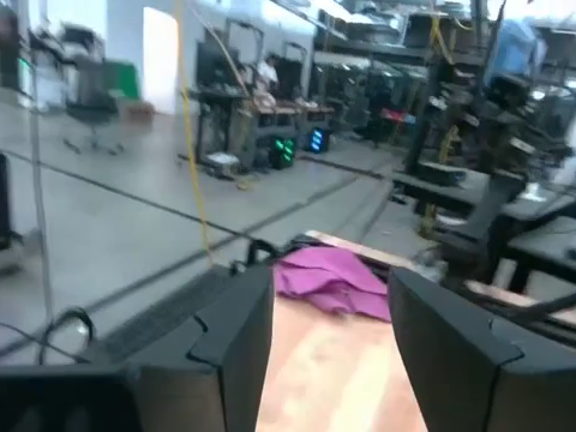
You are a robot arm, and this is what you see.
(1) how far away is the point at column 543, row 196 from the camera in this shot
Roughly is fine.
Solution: 1.2 metres
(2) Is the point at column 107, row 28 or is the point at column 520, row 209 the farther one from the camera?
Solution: the point at column 107, row 28
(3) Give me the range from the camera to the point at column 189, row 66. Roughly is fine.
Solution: 4.2 metres
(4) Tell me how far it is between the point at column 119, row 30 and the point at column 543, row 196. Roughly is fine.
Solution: 5.3 metres
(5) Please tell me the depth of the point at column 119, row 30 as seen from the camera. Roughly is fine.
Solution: 4.9 metres
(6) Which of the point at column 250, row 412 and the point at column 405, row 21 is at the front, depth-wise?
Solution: the point at column 250, row 412
